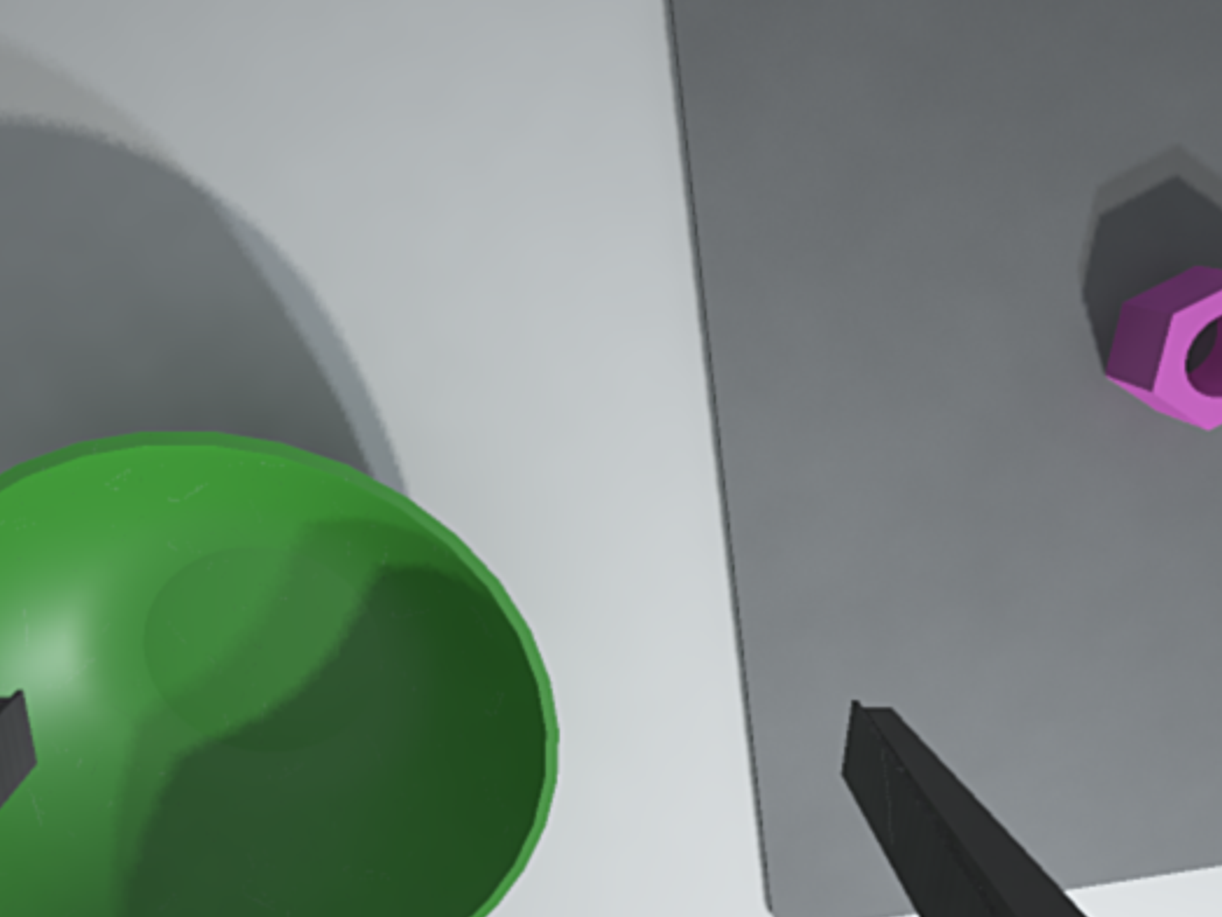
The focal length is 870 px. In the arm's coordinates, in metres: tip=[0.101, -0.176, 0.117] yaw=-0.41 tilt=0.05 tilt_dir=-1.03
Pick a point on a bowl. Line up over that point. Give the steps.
Bowl: at (225, 717)
Going straight down, the gripper lands at: (460, 438)
Offset right in the image: about -0.069 m
Offset up in the image: about -0.082 m
Image right, in the arm's axes = (cos(yaw), sin(yaw)) = (cos(-0.41), sin(-0.41)) = (0.917, -0.399)
Image up, in the arm's axes = (-sin(yaw), cos(yaw)) = (0.399, 0.917)
Move = offset right * image right + offset up * image up = -0.069 * (0.917, -0.399) + (-0.082) * (0.399, 0.917) = (-0.096, -0.048) m
Target = tip + move = (0.101, -0.176) + (-0.096, -0.048) = (0.005, -0.224) m
Length of the move = sqrt((-0.096)^2 + (-0.048)^2) = 0.107 m
Lined up before moving (within 0.02 m)? 0.107 >= 0.02, so no
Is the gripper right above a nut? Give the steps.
Nut: at (1167, 334)
Going straight down, the gripper lands at: (460, 438)
Offset right in the image: about 0.165 m
Offset up in the image: about 0.030 m
Image right, in the arm's axes = (cos(yaw), sin(yaw)) = (cos(-0.41), sin(-0.41)) = (0.917, -0.399)
Image up, in the arm's axes = (-sin(yaw), cos(yaw)) = (0.399, 0.917)
Move = offset right * image right + offset up * image up = 0.165 * (0.917, -0.399) + 0.030 * (0.399, 0.917) = (0.163, -0.038) m
Target = tip + move = (0.101, -0.176) + (0.163, -0.038) = (0.264, -0.214) m
Length of the move = sqrt(0.163^2 + (-0.038)^2) = 0.167 m
Lined up (within 0.02 m)? 0.167 >= 0.02, so no
